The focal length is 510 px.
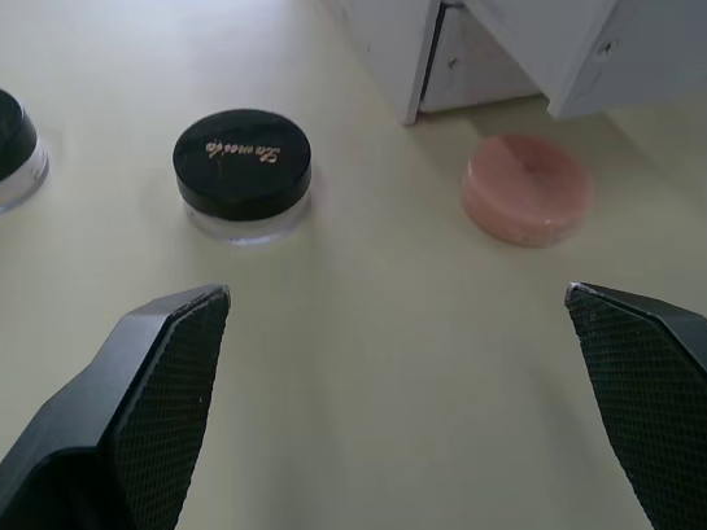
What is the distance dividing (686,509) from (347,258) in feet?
0.46

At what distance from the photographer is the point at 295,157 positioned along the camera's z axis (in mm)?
192

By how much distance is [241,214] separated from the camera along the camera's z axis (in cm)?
18.8

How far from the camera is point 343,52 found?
0.902 ft

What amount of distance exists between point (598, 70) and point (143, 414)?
0.488 feet

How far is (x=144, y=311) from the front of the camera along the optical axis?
0.263ft

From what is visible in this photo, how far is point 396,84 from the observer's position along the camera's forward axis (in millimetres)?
238

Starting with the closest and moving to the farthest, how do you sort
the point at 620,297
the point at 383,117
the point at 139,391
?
the point at 139,391 < the point at 620,297 < the point at 383,117

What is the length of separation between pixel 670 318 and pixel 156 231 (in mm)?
172

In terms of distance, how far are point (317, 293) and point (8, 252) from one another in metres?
0.12

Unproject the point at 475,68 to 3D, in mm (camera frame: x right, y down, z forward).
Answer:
(55, -90, 228)

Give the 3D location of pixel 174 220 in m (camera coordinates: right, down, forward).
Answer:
(-0.070, -0.017, 0.198)

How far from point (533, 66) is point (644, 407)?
0.397 ft

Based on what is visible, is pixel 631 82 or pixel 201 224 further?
pixel 201 224

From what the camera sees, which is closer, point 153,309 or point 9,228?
point 153,309

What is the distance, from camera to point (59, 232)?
0.19 m

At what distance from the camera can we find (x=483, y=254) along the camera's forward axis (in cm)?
20.0

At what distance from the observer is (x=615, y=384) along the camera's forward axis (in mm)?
85

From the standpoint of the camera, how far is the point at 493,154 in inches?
8.48

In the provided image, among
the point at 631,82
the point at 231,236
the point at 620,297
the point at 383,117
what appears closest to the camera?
the point at 620,297

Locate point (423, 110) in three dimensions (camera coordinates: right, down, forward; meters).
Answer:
(0.033, -0.073, 0.240)

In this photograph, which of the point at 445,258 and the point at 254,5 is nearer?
the point at 445,258

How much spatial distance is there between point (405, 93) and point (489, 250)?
0.277ft
